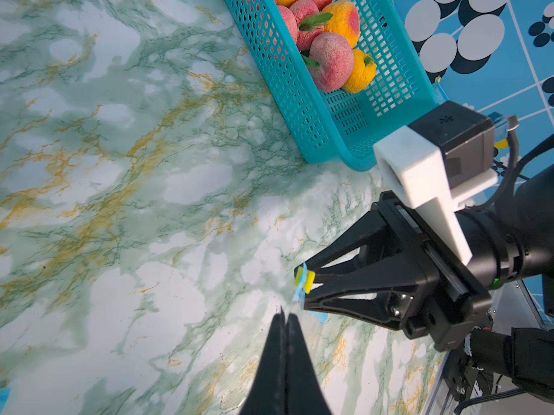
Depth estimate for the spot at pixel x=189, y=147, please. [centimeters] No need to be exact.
Around 28 centimeters.
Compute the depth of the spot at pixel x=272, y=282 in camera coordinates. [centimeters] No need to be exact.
It's about 30 centimeters away.
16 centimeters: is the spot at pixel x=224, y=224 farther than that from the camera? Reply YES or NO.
YES
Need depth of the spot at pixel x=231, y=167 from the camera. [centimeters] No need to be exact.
The camera is 30 centimeters from the spot at pixel x=231, y=167.
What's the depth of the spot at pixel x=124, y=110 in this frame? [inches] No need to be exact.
About 10 inches from the camera.
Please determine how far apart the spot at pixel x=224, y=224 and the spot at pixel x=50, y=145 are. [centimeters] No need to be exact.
Best guess: 18 centimeters.
